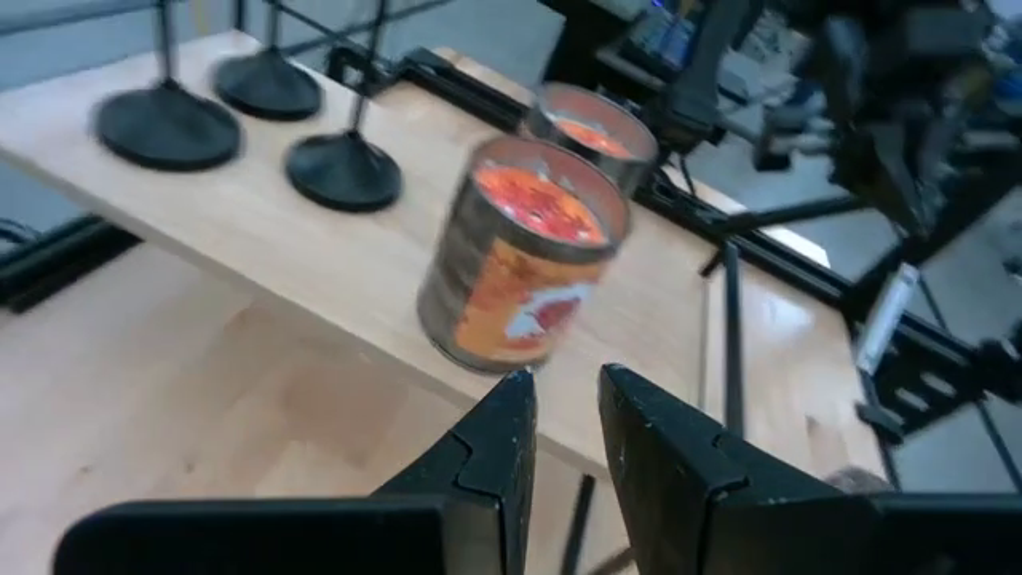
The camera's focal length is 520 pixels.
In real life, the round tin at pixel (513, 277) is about 112 mm long.
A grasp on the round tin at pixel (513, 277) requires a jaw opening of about 67 mm.
